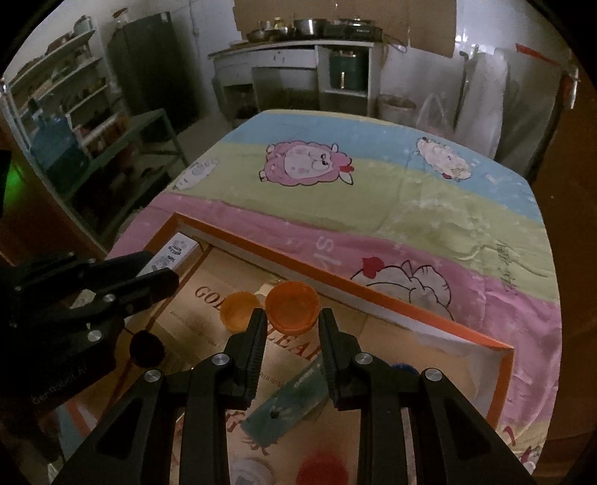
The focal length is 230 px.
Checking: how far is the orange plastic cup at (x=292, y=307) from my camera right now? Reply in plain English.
Somewhere near 0.123 metres.
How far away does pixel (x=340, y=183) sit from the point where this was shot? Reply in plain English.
Looks like 0.239 metres.
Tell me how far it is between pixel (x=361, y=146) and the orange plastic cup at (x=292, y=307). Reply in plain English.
Roughly 0.254 metres in a straight line.
